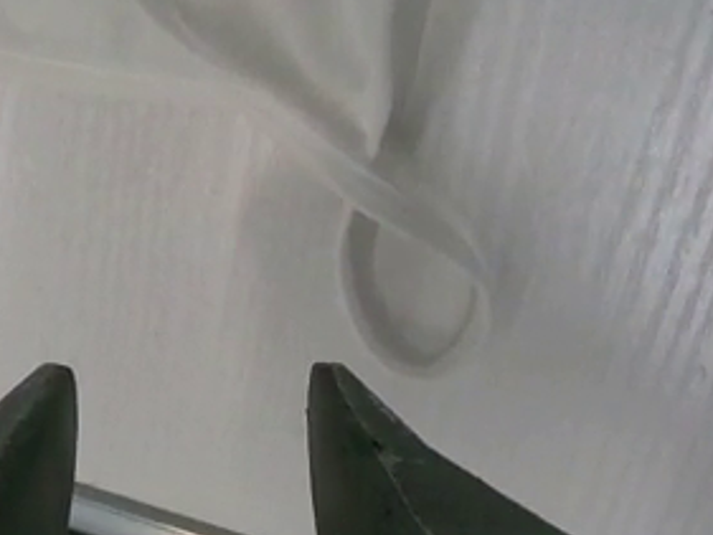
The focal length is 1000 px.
Is point column 455, row 528 less than 16 cm away from where the picture was taken?
yes

Find the real distance, not the image one, between point column 678, row 513 and point column 523, row 171.
7.7 cm

how far away is point column 574, row 272 from point column 277, row 427
7.0 cm

